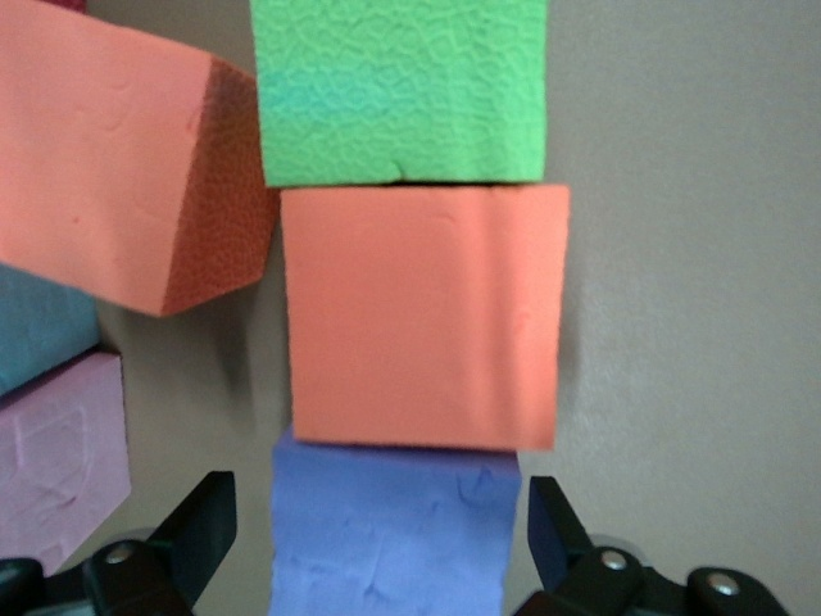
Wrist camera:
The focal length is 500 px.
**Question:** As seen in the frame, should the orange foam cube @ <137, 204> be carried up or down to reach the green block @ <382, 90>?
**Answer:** up

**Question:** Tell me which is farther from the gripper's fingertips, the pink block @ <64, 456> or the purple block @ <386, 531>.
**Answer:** the pink block

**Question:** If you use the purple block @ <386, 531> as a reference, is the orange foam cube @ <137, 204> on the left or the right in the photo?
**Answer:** left

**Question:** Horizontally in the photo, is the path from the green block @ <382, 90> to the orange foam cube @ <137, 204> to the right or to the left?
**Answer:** left

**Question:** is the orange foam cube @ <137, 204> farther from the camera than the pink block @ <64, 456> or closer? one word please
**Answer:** closer

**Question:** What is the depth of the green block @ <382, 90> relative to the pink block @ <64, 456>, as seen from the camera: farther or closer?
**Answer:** closer

